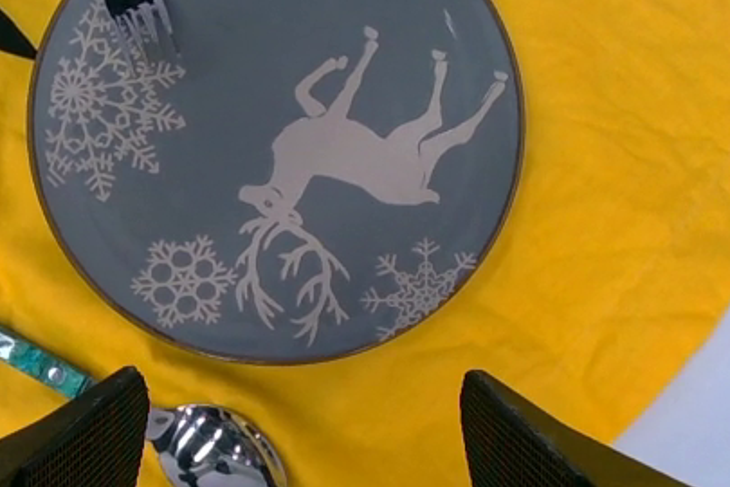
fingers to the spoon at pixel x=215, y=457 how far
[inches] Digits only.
5.9

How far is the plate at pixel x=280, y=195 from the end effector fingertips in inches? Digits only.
6.9

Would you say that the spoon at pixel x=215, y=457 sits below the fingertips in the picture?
yes

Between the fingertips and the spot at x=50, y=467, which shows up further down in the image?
the spot at x=50, y=467

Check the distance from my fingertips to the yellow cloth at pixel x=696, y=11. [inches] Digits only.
11.7

